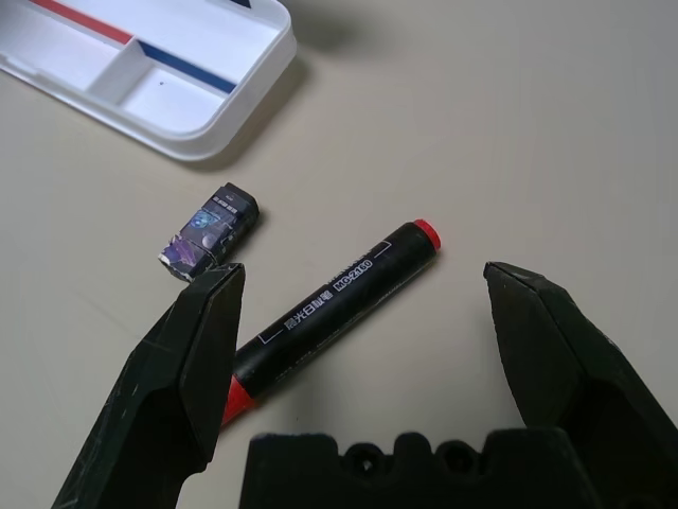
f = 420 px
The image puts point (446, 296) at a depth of 16.5 cm.
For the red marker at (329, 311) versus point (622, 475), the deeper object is the red marker at (329, 311).
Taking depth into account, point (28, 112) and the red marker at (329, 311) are 17.5 cm apart.
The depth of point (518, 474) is 5.6 cm.
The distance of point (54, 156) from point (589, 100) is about 25.6 cm.
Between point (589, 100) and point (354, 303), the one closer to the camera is point (354, 303).
